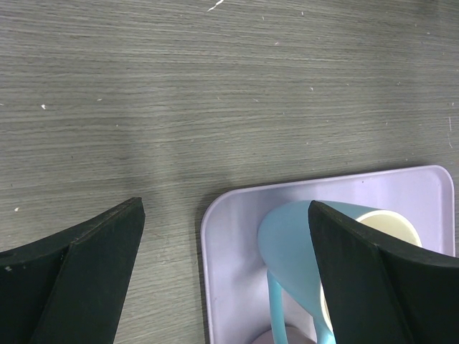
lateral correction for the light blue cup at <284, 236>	right
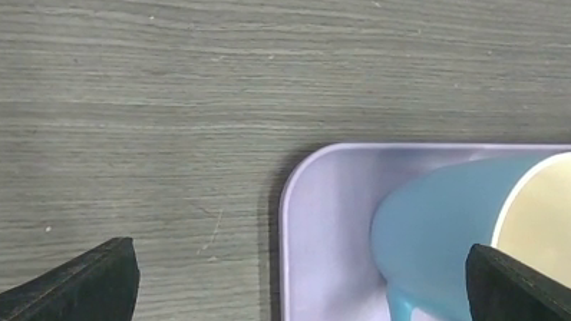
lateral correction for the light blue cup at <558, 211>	right
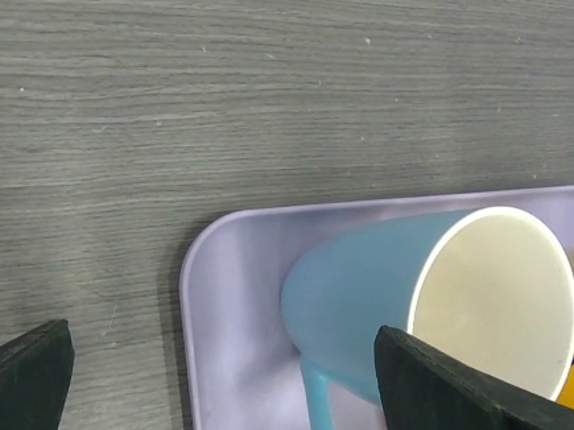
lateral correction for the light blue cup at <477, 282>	right
